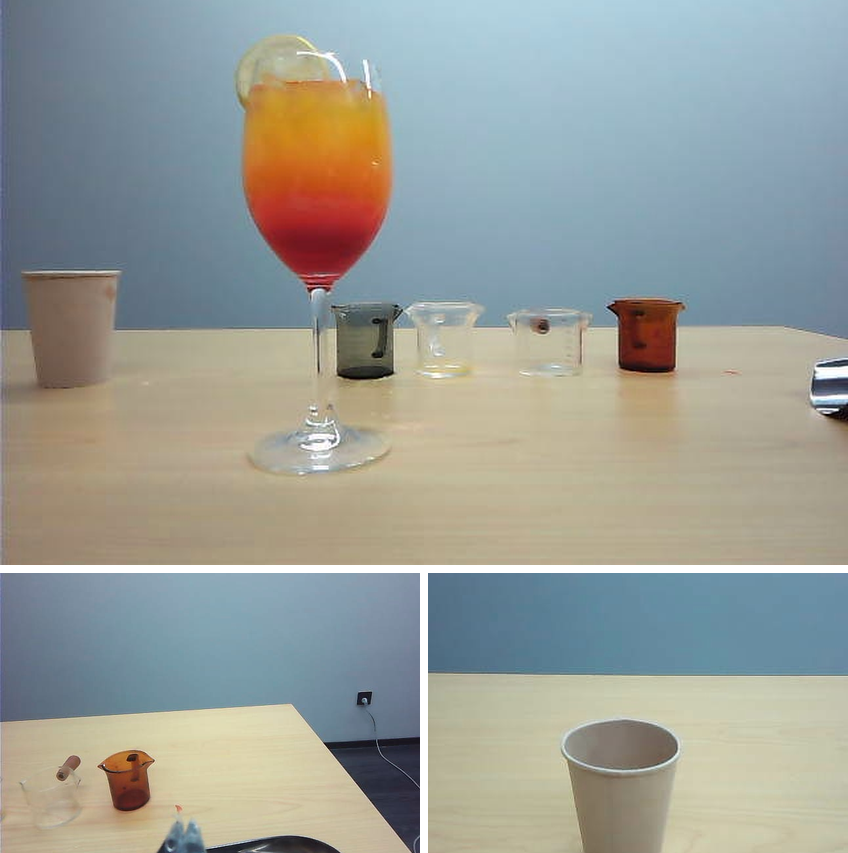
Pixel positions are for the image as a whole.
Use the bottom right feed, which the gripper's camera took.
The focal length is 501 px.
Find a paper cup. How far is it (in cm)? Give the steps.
Pixel: (622, 799)
Endpoints: (574, 802), (670, 802)
Size in the image = 670 - 574 = 96 px
Real size ≈ 5.9 cm
Distance from the camera = focal length · real size / size in the image = 501 · 5.9 / 96 = 30.8 cm
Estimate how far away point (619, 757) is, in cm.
34.7
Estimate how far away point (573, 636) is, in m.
0.698
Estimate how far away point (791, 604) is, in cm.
68.2
